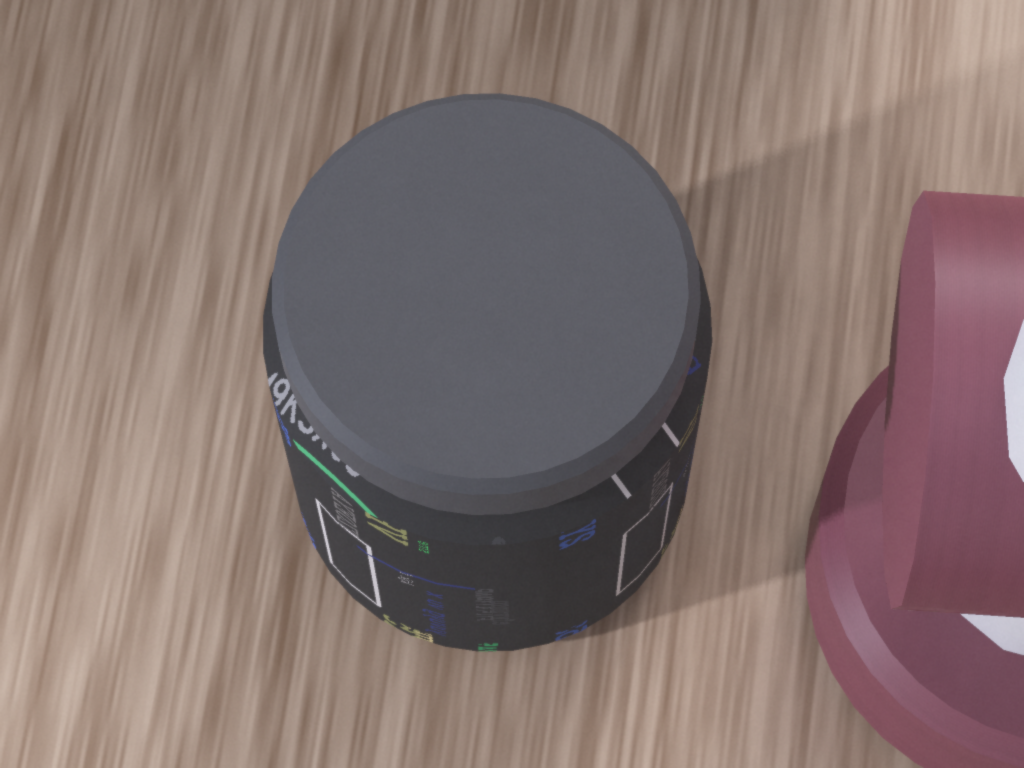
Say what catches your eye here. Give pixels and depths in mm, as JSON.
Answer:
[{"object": "jar", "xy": [488, 368], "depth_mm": 458}]

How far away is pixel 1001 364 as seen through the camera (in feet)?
1.395

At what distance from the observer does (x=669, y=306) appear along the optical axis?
1.512 feet

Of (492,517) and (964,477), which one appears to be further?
(492,517)

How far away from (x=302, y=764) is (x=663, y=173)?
0.439 feet

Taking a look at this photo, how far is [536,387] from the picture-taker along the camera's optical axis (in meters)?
0.457

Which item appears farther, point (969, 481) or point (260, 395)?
point (260, 395)

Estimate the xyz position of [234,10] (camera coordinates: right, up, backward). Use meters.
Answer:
(-0.055, 0.074, -0.585)

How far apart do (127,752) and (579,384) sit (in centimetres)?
13.2

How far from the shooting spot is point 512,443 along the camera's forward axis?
17.86 inches

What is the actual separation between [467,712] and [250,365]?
7.9 centimetres

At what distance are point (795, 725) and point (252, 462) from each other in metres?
0.112

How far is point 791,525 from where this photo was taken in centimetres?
55.0

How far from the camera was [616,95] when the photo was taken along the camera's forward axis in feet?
1.898

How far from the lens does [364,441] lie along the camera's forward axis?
454 millimetres

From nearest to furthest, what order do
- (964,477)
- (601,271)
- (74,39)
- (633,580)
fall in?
(964,477) → (601,271) → (633,580) → (74,39)

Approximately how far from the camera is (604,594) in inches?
20.55

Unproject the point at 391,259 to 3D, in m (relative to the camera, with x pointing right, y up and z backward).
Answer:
(-0.019, 0.019, -0.464)
